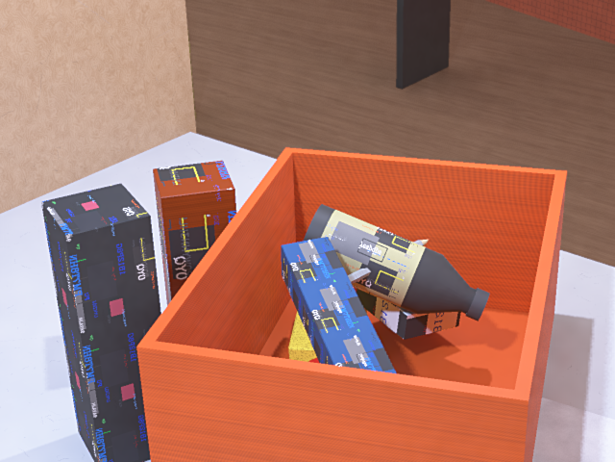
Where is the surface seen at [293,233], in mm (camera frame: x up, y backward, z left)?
(-3, -1201, 16)

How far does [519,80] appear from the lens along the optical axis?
166.26 inches

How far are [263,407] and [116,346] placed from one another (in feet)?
0.517

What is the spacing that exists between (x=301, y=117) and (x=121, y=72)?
7.957 ft

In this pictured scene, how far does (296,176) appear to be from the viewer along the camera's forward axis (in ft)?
3.862

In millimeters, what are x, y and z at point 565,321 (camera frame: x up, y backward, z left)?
(-98, -1163, -278)

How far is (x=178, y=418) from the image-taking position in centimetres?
85.9

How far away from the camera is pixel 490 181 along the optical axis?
1.117m

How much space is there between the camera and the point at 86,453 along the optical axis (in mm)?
991

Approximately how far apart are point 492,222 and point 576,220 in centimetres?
209.8

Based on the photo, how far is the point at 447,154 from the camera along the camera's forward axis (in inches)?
141.98

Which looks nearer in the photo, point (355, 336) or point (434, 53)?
point (355, 336)

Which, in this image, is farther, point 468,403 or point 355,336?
point 355,336

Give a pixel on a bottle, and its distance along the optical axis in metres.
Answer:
(397, 267), 1.031 metres

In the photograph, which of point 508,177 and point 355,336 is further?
point 508,177

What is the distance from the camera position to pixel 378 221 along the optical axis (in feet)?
3.854

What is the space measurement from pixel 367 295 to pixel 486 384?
153 millimetres

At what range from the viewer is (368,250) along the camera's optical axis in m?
1.035
